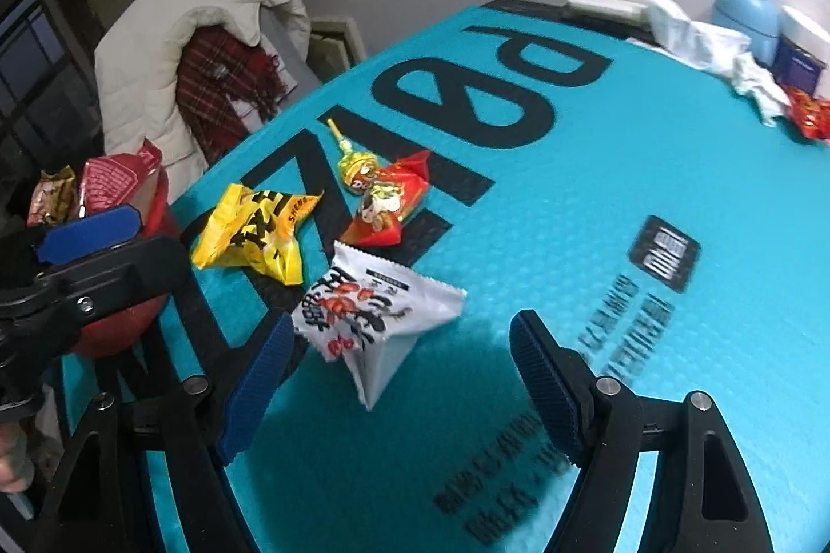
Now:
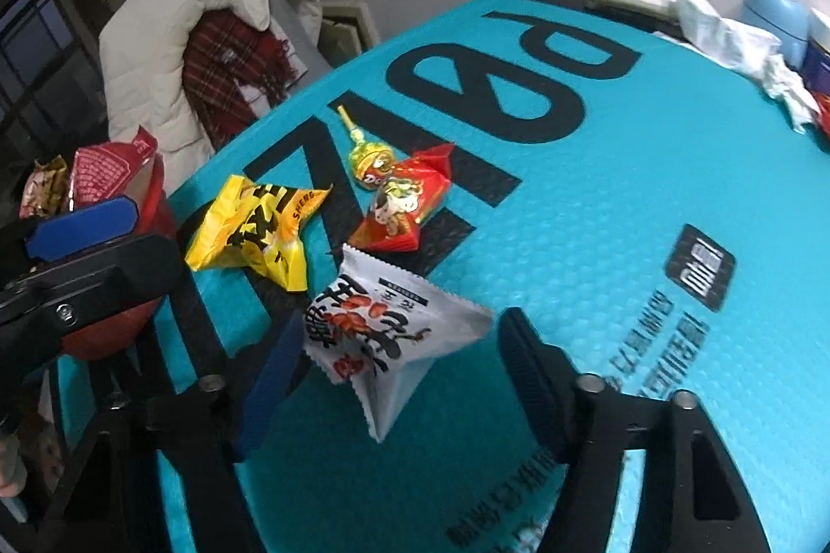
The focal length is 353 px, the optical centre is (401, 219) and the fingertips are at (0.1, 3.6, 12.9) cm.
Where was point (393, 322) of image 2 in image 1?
[379, 304]
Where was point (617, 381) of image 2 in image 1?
[584, 355]
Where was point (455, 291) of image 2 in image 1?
[434, 278]
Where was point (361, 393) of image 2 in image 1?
[352, 366]
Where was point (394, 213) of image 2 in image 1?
[378, 212]
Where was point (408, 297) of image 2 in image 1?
[392, 284]
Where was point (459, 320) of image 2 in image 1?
[436, 301]
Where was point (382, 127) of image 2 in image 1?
[367, 137]
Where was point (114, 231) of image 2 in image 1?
[118, 237]
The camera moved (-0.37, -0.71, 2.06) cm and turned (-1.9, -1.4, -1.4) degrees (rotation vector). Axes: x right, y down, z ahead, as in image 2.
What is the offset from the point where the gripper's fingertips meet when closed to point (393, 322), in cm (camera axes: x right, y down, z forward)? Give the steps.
Match in image 1: (379, 304)
Lens distortion: small
With the camera's turn undone = (379, 304) rotated by (1.9, 1.4, 1.4) degrees = (386, 291)
Disparity in y = 291 - 322 = -31 px
Pixels from centre = 291 - 219 = 72 px
Depth = (focal length × move down - pixels from centre × move ahead) / disparity = (353 × (-0.71) - 72 × 2.06) / (-31) = (-250.63 - 148.32) / (-31) = -398.95 / (-31) = 12.9 cm
Right of the camera = (x - centre x) × depth / focal length = (393 - 401) × 12.9 / 353 = -0.3 cm
Down from the camera = (y - centre y) × depth / focal length = (322 - 219) × 12.9 / 353 = 3.8 cm
Offset = (right, down, depth) - fingertips = (-0.3, 3.8, 12.9) - (0.1, 3.6, 12.9) = (-0.4, 0.2, 0.0) cm
If I closed now, would that point be between the fingertips? yes
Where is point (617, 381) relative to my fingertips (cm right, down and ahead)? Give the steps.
Match in image 1: (584, 355)
Lens distortion: too large to triangulate
Depth by eye ≈ 11.1 cm
Right of the camera ≈ 8.6 cm
Down from the camera ≈ 6.5 cm
Offset = (right, down, depth) - fingertips = (8.6, 6.5, 11.1) - (0.1, 3.6, 12.9) = (8.5, 2.9, -1.8) cm
If I closed now, would that point be between the fingertips? no
